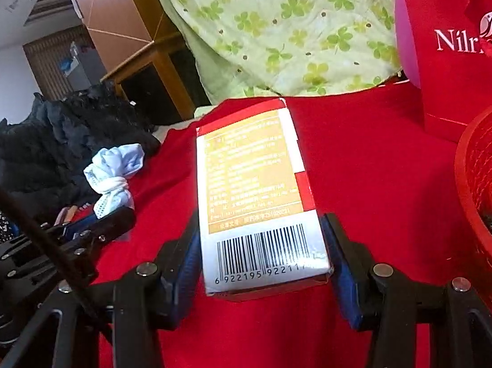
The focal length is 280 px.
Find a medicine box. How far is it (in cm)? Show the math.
Position in the image: (257, 186)
Edges: (199, 212), (309, 186)
Size in pixels = √((309 - 199)² + (212 - 186)²) = 113 px
True size ≈ 4.6 cm
Distance from the camera = focal length × true size / size in pixels = 280 × 4.6 / 113 = 11.4 cm
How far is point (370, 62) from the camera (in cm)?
87.2
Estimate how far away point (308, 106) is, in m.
0.803
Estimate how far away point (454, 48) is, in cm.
31.7
